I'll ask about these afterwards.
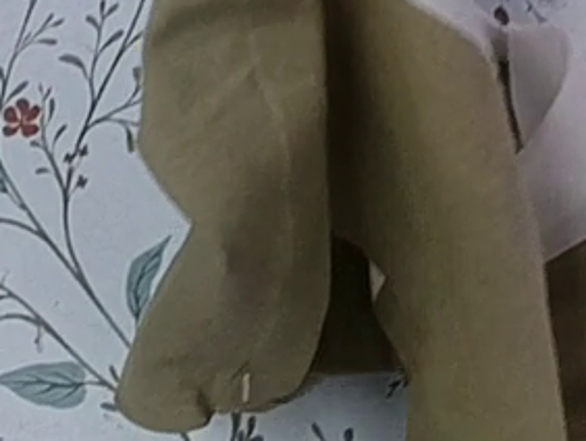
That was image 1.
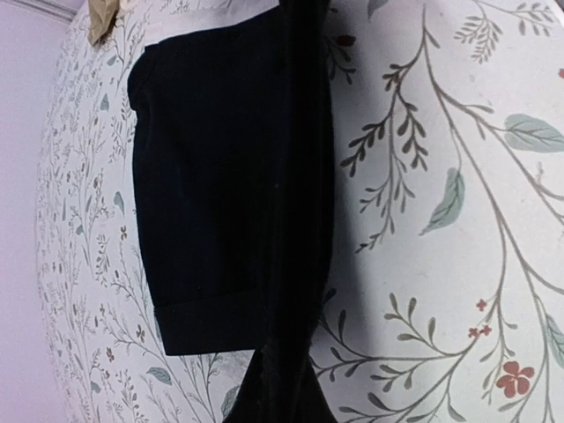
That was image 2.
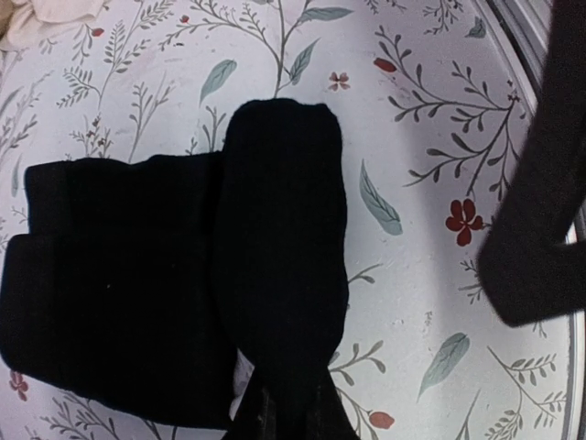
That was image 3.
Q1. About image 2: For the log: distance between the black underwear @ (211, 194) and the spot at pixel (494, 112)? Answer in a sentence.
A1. The estimated distance from the spot at pixel (494, 112) to the black underwear @ (211, 194) is 140 millimetres.

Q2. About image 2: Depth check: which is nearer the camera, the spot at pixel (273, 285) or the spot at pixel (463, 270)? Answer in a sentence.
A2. The spot at pixel (273, 285) and the spot at pixel (463, 270) differ in depth, and the closer of them is the spot at pixel (463, 270).

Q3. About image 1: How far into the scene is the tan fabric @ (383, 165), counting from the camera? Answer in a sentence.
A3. The estimated depth of the tan fabric @ (383, 165) from the camera is 128 millimetres.

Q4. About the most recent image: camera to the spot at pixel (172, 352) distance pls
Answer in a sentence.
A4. Seen from the camera, the spot at pixel (172, 352) lies at a depth of 88 millimetres.

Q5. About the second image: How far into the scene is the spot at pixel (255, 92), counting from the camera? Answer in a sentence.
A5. In camera coordinates, the spot at pixel (255, 92) has a depth of 152 millimetres.

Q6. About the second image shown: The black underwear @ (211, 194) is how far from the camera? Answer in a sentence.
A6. From where the picture was taken, the black underwear @ (211, 194) is about 159 millimetres away.

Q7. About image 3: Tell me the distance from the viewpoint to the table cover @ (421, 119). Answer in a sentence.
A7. Seen from the camera, the table cover @ (421, 119) lies at a depth of 125 millimetres.

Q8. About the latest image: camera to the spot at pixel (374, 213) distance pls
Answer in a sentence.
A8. From the lens, the spot at pixel (374, 213) is about 116 millimetres away.

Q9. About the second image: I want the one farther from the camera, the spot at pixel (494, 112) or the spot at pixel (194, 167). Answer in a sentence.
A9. Of the spot at pixel (494, 112) and the spot at pixel (194, 167), the more distant from the viewpoint is the spot at pixel (194, 167).

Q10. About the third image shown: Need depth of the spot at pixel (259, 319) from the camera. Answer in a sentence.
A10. In camera coordinates, the spot at pixel (259, 319) has a depth of 80 millimetres.

